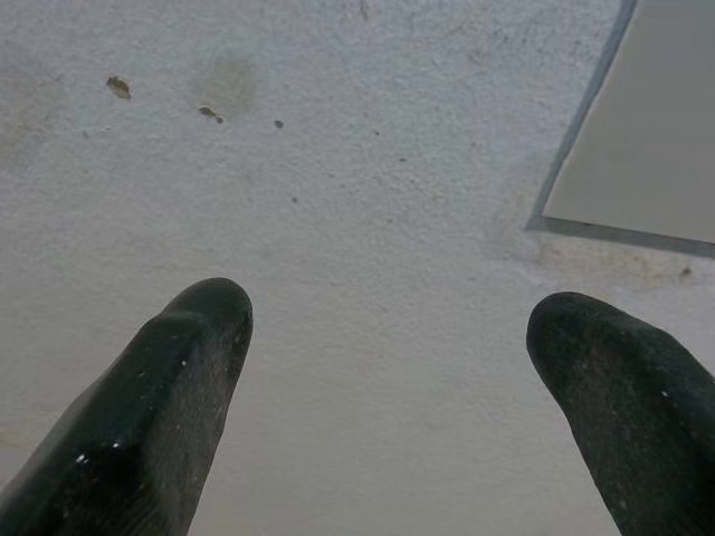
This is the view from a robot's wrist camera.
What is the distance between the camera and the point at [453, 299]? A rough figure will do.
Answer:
Approx. 22 cm
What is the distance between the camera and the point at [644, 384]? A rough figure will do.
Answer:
Approx. 7 cm
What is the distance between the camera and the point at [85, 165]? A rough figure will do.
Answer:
Approx. 17 cm
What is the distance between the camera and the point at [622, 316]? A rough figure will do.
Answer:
Approx. 8 cm
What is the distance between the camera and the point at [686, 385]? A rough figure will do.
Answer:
Approx. 6 cm
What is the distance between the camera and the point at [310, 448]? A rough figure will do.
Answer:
Approx. 26 cm
